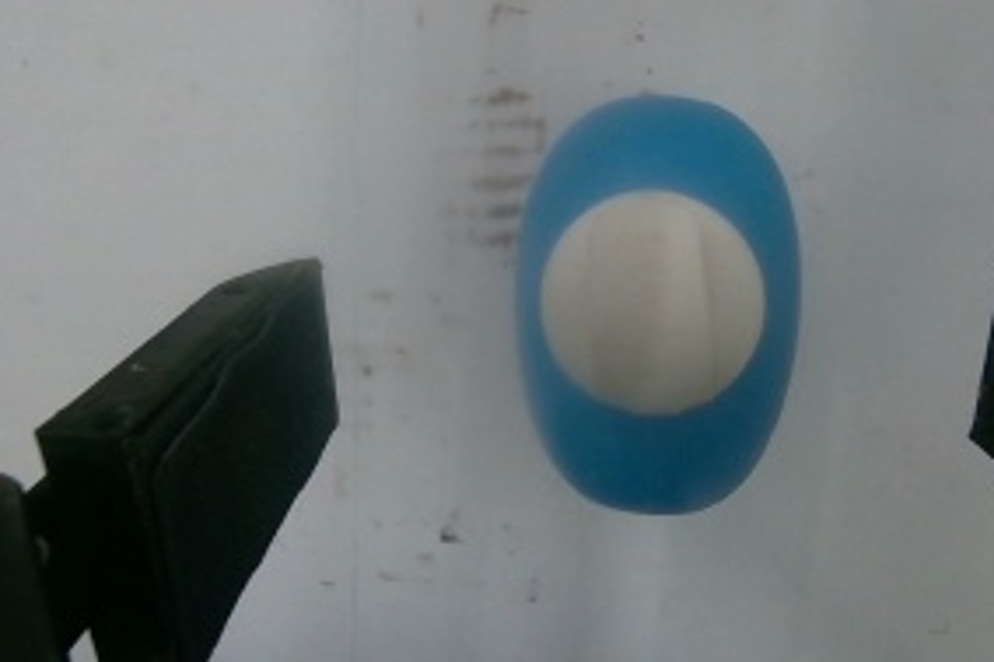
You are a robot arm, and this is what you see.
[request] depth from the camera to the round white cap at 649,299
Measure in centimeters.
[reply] Roughly 10.4 cm from the viewpoint.
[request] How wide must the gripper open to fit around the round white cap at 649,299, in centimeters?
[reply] It's about 3.1 cm across.
